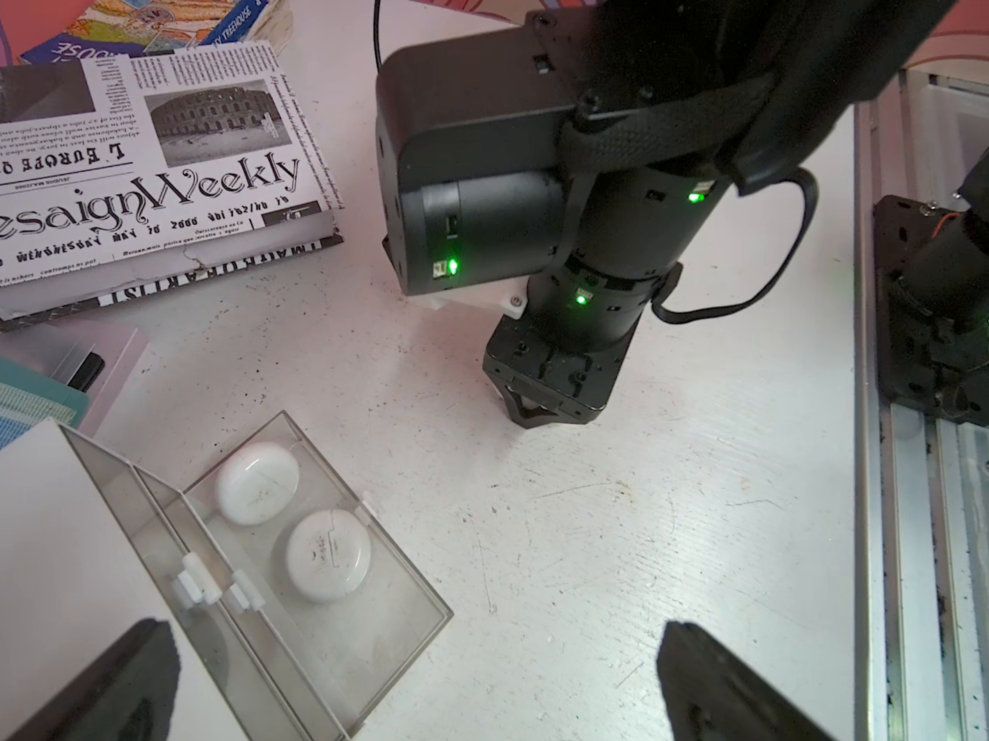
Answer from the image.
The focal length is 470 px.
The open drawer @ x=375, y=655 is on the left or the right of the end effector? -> Going by the photo, left.
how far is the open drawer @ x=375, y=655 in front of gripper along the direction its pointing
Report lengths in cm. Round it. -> 11 cm from the fingertips.
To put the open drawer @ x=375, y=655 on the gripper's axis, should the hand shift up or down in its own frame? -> You'd move down.
